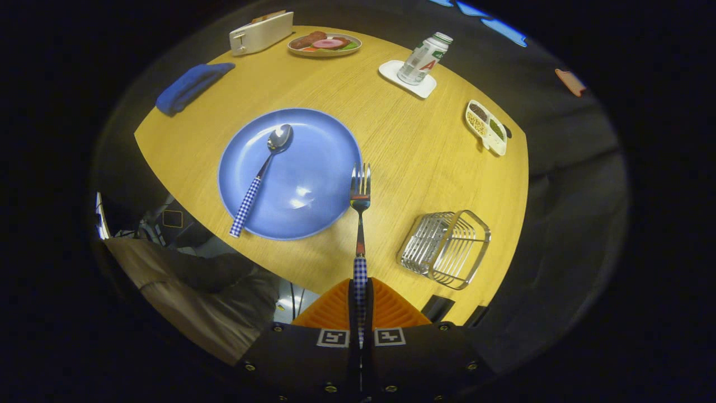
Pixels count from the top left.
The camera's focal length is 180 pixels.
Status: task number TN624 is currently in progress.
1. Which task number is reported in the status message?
TN624
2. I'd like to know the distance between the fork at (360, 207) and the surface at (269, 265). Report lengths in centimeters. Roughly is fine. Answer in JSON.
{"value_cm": 16}
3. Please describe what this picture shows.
A gripper holds a fork with a checked handle over a light wooden table, on which there are a blue plate with a spoon, a metal wire basket, and several other items.
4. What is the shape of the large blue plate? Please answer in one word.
Round
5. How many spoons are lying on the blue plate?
One spoon
